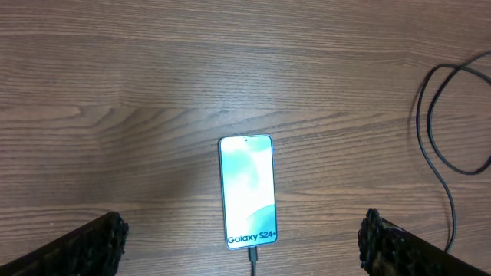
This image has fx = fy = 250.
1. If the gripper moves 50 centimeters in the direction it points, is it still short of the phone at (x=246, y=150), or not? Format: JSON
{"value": false}
